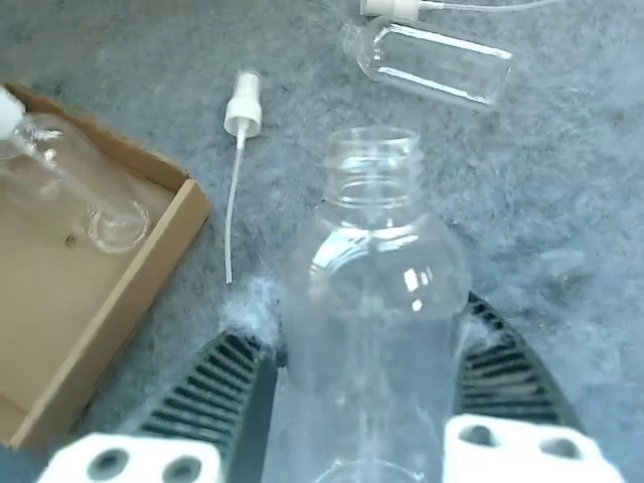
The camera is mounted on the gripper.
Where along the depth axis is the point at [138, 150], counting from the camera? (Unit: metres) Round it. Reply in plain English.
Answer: Around 0.27 m.
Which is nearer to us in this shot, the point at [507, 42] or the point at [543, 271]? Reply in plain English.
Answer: That would be the point at [543, 271].
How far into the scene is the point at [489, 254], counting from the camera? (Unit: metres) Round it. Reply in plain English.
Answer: Looks like 0.27 m.
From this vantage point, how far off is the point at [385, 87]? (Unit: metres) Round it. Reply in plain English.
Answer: Somewhere near 0.32 m.
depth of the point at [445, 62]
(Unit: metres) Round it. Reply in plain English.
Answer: It's about 0.32 m away.
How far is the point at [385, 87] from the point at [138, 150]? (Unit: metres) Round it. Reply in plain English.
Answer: I'd say 0.17 m.
